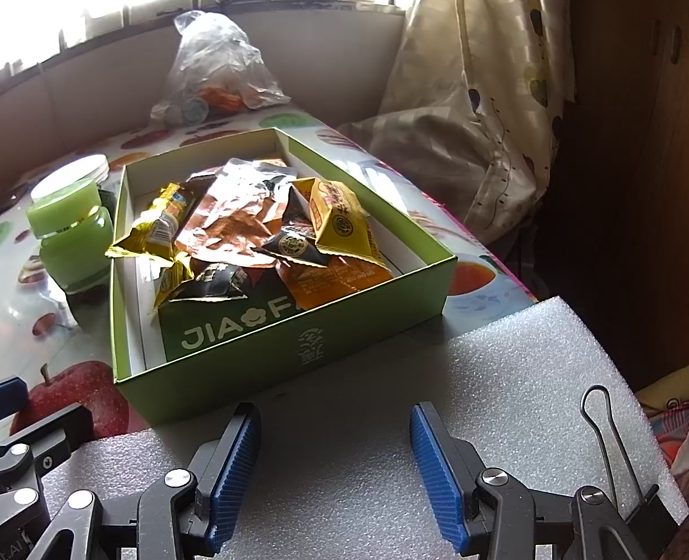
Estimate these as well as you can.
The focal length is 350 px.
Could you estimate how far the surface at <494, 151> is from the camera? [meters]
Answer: Estimated at 0.557 meters.
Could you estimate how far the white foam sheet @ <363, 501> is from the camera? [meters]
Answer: Estimated at 0.099 meters.
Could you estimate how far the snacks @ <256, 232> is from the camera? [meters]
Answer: Estimated at 0.182 meters.
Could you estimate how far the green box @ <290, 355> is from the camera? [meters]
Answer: Estimated at 0.128 meters.
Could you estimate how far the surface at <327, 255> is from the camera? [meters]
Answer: Estimated at 0.162 meters.
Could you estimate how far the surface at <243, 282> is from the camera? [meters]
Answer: Estimated at 0.157 meters.
